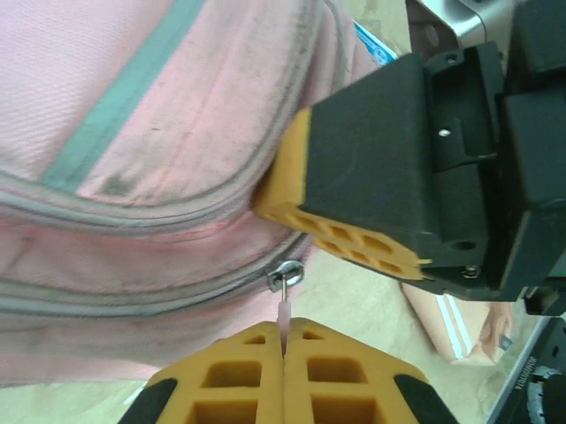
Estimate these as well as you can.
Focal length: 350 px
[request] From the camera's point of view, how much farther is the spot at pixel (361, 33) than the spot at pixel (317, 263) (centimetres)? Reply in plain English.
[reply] Along the viewing axis, the spot at pixel (361, 33) lies beyond the spot at pixel (317, 263) by 8.3 cm.
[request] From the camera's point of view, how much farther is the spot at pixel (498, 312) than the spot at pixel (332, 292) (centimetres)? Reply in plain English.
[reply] Along the viewing axis, the spot at pixel (498, 312) lies beyond the spot at pixel (332, 292) by 5.9 cm.
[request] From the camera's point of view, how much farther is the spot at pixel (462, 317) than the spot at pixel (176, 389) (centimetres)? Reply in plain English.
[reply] Along the viewing axis, the spot at pixel (462, 317) lies beyond the spot at pixel (176, 389) by 22.6 cm.
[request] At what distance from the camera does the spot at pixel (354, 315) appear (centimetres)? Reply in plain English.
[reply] From the lens, the spot at pixel (354, 315) is about 26.0 cm away.
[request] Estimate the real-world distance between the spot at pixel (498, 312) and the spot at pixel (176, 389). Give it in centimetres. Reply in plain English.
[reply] The straight-line distance between the spot at pixel (498, 312) and the spot at pixel (176, 389) is 34.0 cm.
